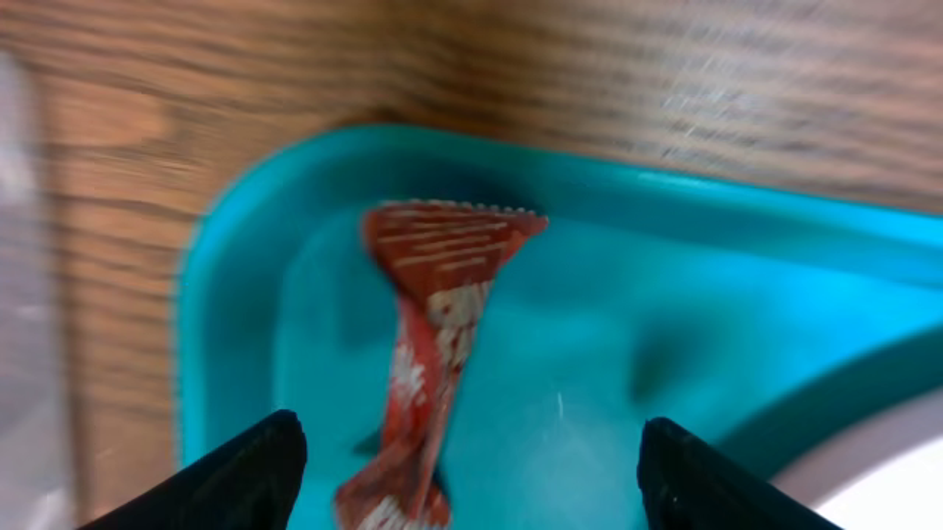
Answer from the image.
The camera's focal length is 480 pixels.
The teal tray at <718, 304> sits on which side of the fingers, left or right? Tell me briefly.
For the teal tray, it's right.
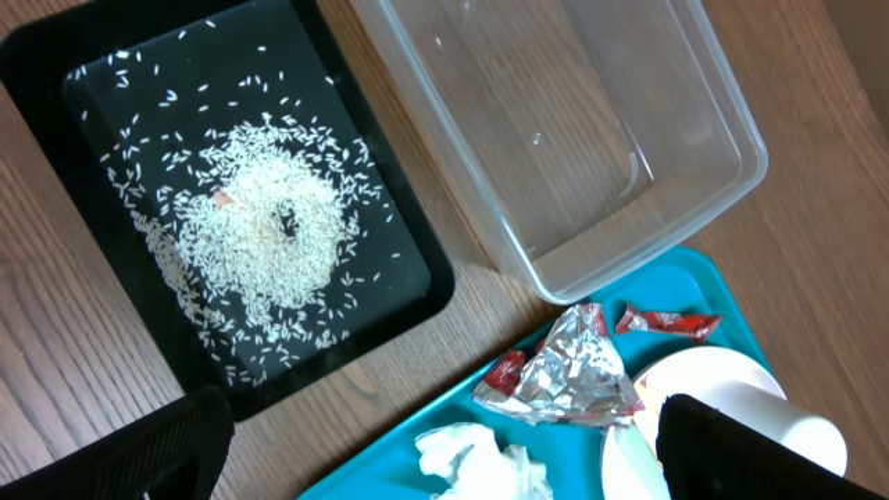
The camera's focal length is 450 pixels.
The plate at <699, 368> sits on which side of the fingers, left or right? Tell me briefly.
For the plate at <699, 368>, it's right.
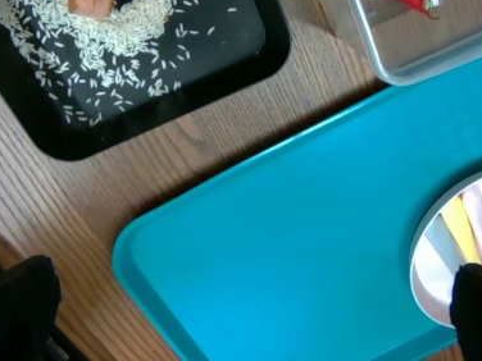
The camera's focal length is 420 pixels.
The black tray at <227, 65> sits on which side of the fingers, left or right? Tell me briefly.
For the black tray at <227, 65>, it's left.
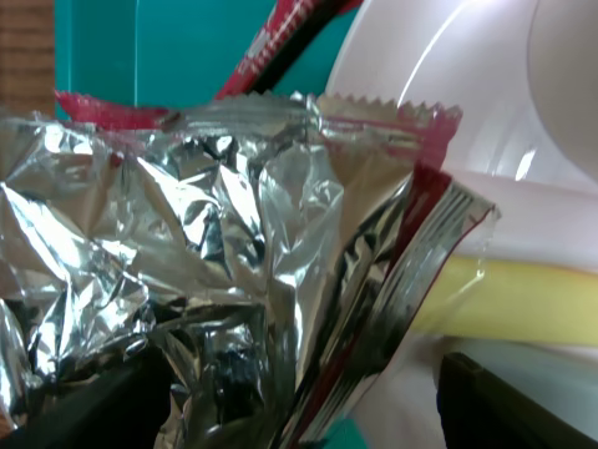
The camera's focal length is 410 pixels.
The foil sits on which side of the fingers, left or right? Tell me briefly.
For the foil, it's left.
